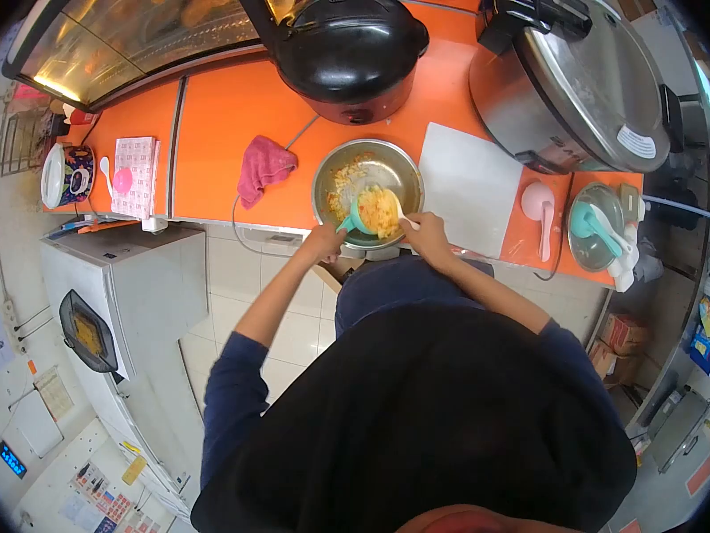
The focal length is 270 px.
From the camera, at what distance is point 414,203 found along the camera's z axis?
1.864ft

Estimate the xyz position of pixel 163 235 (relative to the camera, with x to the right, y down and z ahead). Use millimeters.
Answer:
(-1153, -193, 1342)

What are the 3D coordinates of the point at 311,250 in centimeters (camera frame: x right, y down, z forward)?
(-7.1, -2.7, 44.4)

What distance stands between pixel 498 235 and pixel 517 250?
0.220ft

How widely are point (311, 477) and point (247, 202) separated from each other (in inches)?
24.36

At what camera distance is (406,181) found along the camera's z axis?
0.578 meters

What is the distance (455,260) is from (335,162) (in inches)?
13.24

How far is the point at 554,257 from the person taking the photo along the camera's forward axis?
0.614 metres

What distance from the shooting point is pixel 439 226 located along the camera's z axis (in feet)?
1.475

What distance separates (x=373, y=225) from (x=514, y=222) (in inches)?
14.12

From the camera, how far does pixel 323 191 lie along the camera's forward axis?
1.965 feet

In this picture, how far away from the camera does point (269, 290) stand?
1.348 feet

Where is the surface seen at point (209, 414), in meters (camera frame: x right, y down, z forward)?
(-0.187, 0.191, 0.278)

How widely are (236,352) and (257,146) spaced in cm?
50.7

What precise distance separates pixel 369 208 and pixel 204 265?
1.438m

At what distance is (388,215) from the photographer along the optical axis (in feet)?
1.925

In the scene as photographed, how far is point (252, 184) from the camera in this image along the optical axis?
62.2 centimetres

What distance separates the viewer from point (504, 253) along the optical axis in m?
0.612
